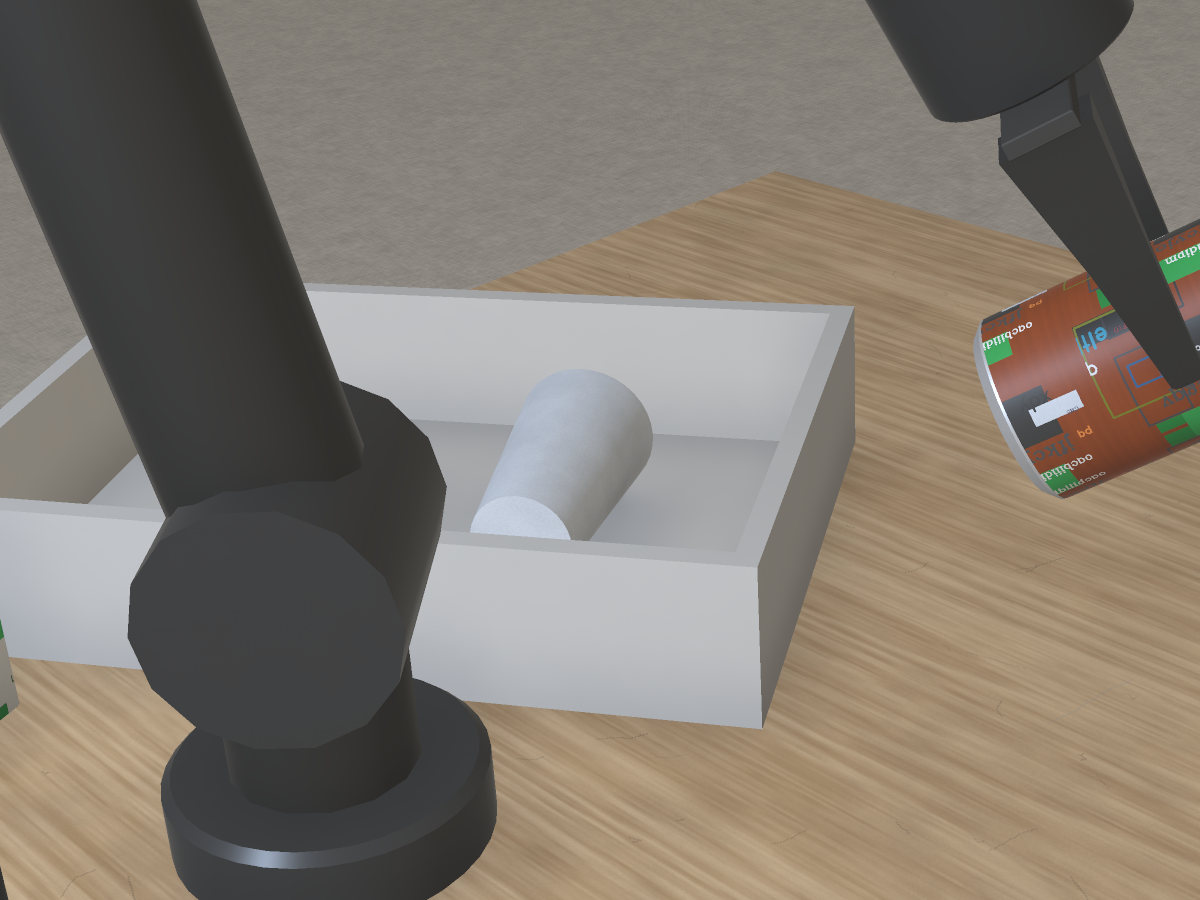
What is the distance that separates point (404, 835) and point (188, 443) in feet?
0.528

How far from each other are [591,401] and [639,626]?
16.9 centimetres

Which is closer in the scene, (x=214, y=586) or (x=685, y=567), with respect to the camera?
(x=214, y=586)

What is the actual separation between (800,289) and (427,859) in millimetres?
587

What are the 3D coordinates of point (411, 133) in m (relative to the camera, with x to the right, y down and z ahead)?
(-0.419, -0.703, 4.500)

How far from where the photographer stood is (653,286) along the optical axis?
4.071ft

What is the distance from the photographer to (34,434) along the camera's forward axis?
38.06 inches

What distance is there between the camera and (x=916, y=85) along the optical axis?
614mm

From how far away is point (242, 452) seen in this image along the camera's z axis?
0.661 meters

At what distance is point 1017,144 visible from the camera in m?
0.574

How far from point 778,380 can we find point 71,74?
1.607 ft

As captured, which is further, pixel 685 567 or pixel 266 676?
pixel 685 567

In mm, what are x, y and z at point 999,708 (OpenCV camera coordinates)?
(161, 104, 816)

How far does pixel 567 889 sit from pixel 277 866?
10.5 cm

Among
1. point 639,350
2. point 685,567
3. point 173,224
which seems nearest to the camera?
point 173,224

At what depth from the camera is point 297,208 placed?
13.450 ft

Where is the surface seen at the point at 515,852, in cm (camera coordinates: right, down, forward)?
(-3.1, 15.0, 75.3)

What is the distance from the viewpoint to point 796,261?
1263 mm

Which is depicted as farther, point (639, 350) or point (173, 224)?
point (639, 350)

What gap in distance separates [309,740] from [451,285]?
301.4 cm

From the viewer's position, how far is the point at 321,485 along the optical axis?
674mm

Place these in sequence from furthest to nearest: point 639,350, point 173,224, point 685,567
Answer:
point 639,350 > point 685,567 > point 173,224

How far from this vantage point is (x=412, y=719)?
29.15 inches
